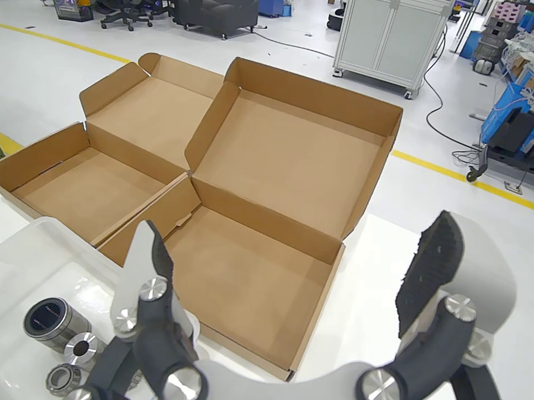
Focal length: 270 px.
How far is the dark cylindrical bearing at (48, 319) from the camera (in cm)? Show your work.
Actual span ≈ 6.2 cm
Opposite edges: (33, 306), (71, 339)
Span in pixels = sqrt((71 - 33)^2 + (339 - 306)^2) = 50 px
Distance from the camera = focal length * actual span / span in pixels = 270 * 6.2 / 50 = 33.5 cm
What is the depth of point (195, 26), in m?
3.282
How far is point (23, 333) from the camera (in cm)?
34.5
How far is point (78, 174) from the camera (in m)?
0.550
